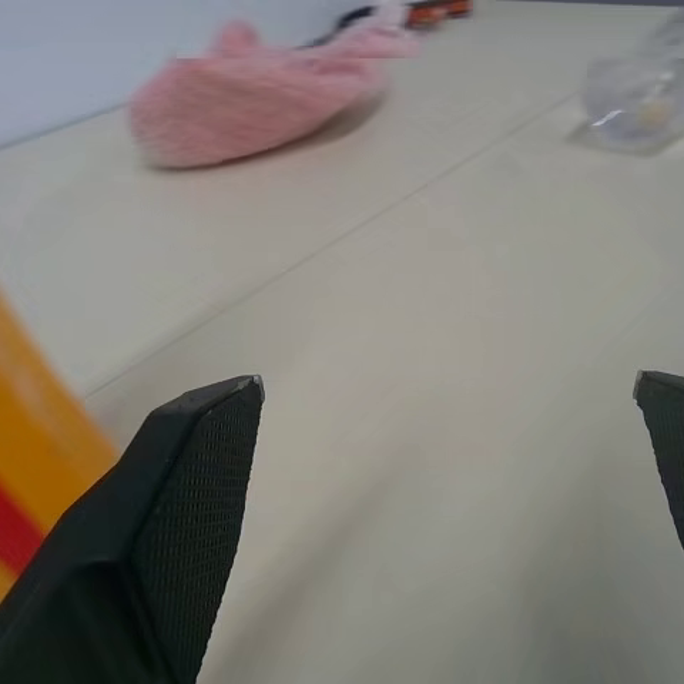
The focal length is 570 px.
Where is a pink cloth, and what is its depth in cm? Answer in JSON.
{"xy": [241, 100], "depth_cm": 35.9}
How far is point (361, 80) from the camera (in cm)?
39.4
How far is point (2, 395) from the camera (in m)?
0.11
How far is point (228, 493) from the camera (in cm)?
8.3
